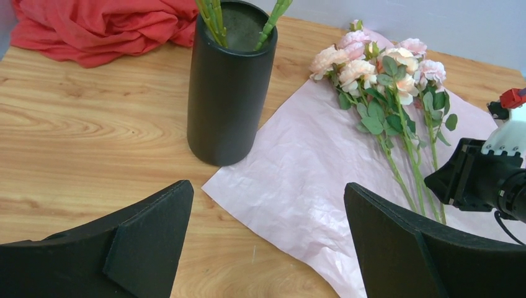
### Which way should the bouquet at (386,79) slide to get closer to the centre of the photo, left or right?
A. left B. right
A

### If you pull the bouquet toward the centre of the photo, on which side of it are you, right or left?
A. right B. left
B

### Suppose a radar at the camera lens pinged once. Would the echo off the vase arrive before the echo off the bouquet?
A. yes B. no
A

